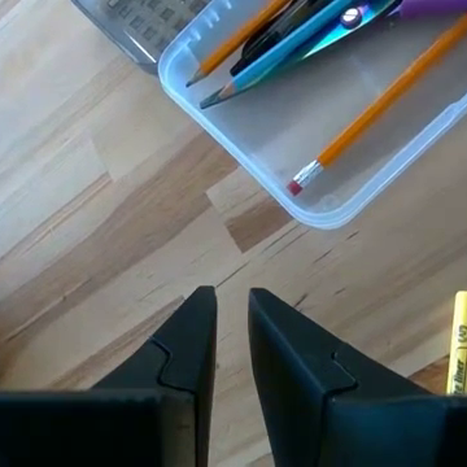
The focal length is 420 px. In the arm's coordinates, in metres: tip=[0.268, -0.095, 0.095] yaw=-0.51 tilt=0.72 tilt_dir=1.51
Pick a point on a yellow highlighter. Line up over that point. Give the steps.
Yellow highlighter: pixel (463, 340)
Spot straight below the gripper: (296, 333)
Offset right in the picture ≈ 0.067 m
Offset up in the picture ≈ -0.005 m
Picture right, in the arm's axes = (cos(yaw), sin(yaw)) = (cos(-0.51), sin(-0.51)) = (0.873, -0.488)
Picture up, in the arm's axes = (-sin(yaw), cos(yaw)) = (0.488, 0.873)
Move = offset right × picture right + offset up × picture up = 0.067 × (0.873, -0.488) + (-0.005) × (0.488, 0.873) = (0.056, -0.037) m
Target = tip + move = (0.268, -0.095) + (0.056, -0.037) = (0.324, -0.132) m
Length of the move = √(0.056² + (-0.037)²) = 0.067 m
Lined up before the move (within 0.02 m)? 0.067 ≥ 0.02, so no
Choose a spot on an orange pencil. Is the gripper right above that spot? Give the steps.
Orange pencil: pixel (380, 109)
Spot straight below the gripper: (296, 333)
Offset right in the picture ≈ 0.049 m
Offset up in the picture ≈ 0.105 m
Picture right, in the arm's axes = (cos(yaw), sin(yaw)) = (cos(-0.51), sin(-0.51)) = (0.873, -0.488)
Picture up, in the arm's axes = (-sin(yaw), cos(yaw)) = (0.488, 0.873)
Move = offset right × picture right + offset up × picture up = 0.049 × (0.873, -0.488) + 0.105 × (0.488, 0.873) = (0.094, 0.068) m
Target = tip + move = (0.268, -0.095) + (0.094, 0.068) = (0.362, -0.027) m
Length of the move = √(0.094² + 0.068²) = 0.116 m
Lined up (within 0.02 m)? 0.116 ≥ 0.02, so no
